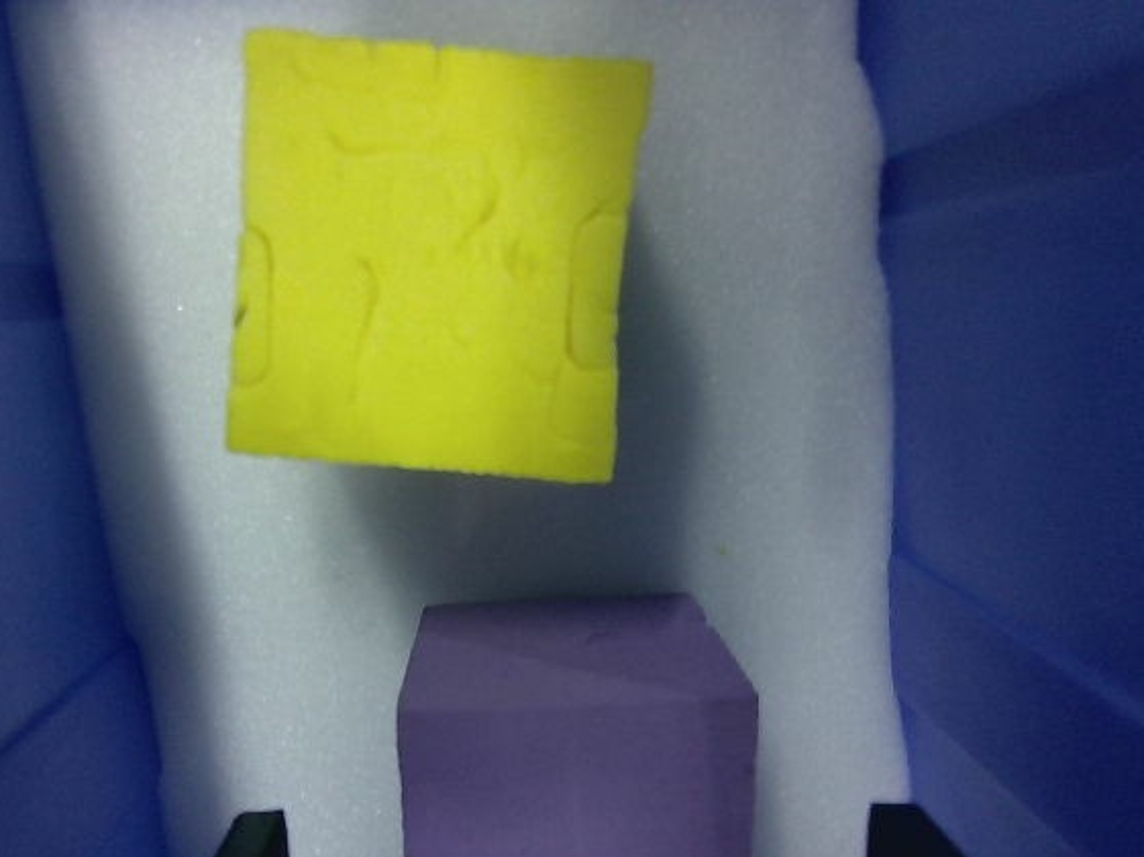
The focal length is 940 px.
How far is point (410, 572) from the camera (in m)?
0.202
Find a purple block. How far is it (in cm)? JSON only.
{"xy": [578, 794], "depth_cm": 14.9}
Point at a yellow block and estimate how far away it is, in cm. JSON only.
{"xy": [431, 258], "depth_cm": 13.4}
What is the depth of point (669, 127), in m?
0.187
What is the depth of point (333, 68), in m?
0.130
